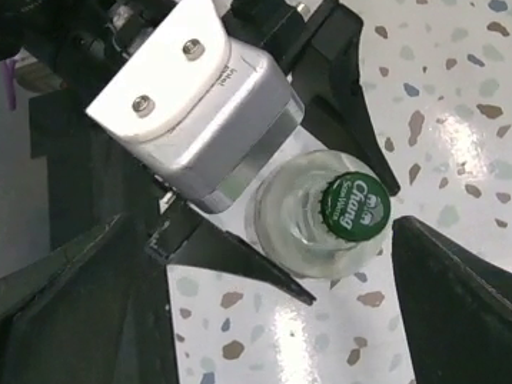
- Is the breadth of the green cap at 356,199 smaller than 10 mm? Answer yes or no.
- No
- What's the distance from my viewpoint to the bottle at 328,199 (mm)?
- About 213 mm from the camera.
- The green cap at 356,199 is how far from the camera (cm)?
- Depth: 21 cm.
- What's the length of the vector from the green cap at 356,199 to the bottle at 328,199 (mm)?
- Roughly 11 mm in a straight line.
